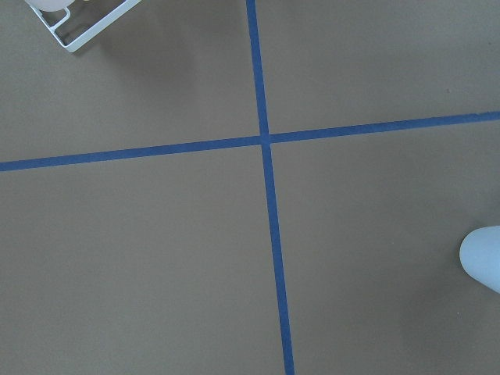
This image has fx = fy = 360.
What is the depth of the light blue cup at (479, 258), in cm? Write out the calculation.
True size ≈ 5.6 cm
Endpoints: (479, 228), (479, 282)
Size in pixels = 282 - 228 = 54 px
Distance from the camera = focal length * true size / size in pixels = 360 * 5.6 / 54 = 37.3 cm
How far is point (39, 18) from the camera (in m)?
0.405
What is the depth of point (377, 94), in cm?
39.8
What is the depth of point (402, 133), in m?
0.397
